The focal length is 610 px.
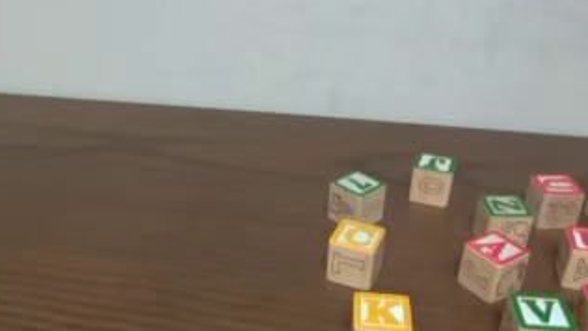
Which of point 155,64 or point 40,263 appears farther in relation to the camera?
point 155,64

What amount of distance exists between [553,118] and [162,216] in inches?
15.34

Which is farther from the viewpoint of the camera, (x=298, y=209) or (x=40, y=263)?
(x=298, y=209)

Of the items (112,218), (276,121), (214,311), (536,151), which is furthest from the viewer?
(276,121)

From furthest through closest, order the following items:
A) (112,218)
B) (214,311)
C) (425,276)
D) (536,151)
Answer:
1. (536,151)
2. (112,218)
3. (425,276)
4. (214,311)

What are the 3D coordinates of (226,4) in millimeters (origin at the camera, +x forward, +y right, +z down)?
(594, -66, -154)

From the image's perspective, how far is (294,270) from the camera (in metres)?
0.395

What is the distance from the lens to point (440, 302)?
1.218ft

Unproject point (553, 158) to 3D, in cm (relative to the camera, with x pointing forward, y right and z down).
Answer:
(55.2, 23.4, -0.5)

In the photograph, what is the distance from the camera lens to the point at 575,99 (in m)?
0.586

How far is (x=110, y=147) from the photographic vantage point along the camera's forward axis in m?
0.552

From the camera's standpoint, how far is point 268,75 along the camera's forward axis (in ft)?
2.032

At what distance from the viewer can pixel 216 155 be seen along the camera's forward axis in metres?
0.545

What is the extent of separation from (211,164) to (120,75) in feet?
0.617

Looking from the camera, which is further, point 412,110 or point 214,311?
point 412,110

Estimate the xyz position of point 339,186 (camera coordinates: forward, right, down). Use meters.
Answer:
(0.435, 0.032, 0.016)

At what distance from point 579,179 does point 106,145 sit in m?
0.418

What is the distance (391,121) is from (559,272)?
26.4 centimetres

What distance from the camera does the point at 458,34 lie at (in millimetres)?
575

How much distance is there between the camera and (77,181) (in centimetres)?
49.7

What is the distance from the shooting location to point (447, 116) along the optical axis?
0.612 metres

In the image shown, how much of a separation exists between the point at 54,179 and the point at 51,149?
5.7 centimetres

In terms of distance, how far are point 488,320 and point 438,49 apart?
11.98 inches
